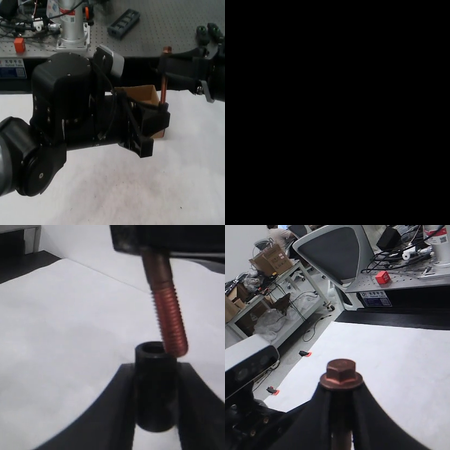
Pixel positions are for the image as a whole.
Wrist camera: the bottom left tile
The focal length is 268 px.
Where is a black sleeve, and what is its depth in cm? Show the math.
Pixel: (155, 390)
Edges: (155, 341), (155, 432)
Size in the image = 432 - 341 = 91 px
Physical size ≈ 3.7 cm
Distance = focal length · physical size / size in the image = 268 · 3.7 / 91 = 10.9 cm
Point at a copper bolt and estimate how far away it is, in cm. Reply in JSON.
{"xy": [168, 320], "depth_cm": 10.3}
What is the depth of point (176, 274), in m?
0.63
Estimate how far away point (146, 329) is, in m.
0.56
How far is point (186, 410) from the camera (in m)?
0.09
